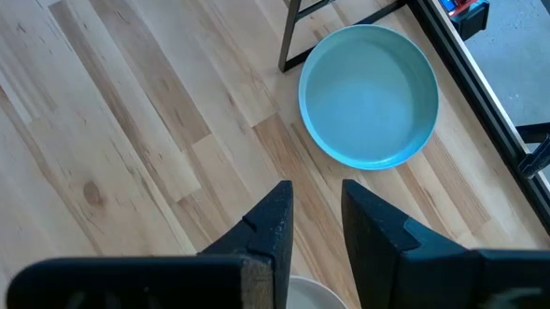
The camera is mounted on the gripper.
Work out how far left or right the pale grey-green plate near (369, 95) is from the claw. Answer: 0.093 m right, more or less.
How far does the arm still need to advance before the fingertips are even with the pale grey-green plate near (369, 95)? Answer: Still 0.302 m.
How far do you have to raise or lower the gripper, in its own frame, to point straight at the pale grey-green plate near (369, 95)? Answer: Move 0.028 m down.
